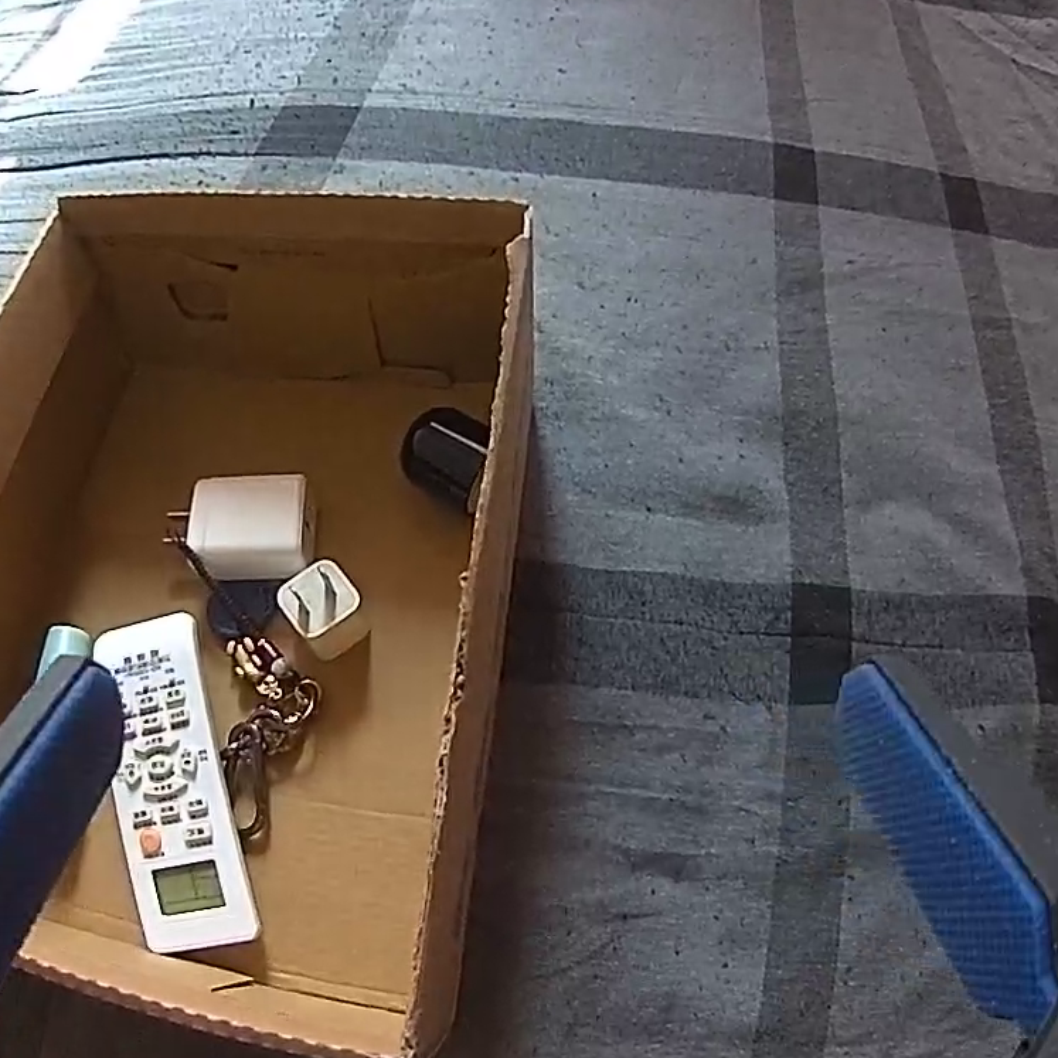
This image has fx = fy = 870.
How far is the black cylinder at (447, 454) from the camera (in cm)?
36.0
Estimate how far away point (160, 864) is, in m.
0.281
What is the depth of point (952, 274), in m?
0.452
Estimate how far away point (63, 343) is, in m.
0.353
